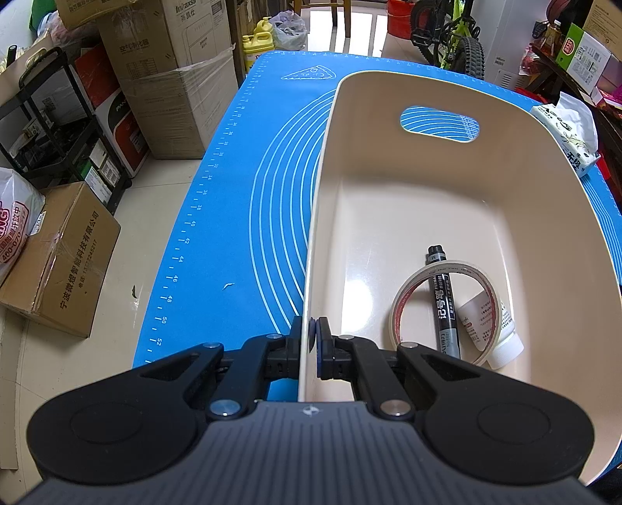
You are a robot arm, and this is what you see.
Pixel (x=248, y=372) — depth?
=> 7.3 centimetres.
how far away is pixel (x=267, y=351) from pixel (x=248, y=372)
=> 1.9 centimetres.
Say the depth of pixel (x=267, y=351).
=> 9.2 centimetres.
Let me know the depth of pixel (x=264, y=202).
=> 27.6 centimetres.
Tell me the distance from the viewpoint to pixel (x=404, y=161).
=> 26.8 centimetres.
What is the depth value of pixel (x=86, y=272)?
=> 62.9 centimetres.
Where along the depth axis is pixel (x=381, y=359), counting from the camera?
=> 8.3 centimetres.
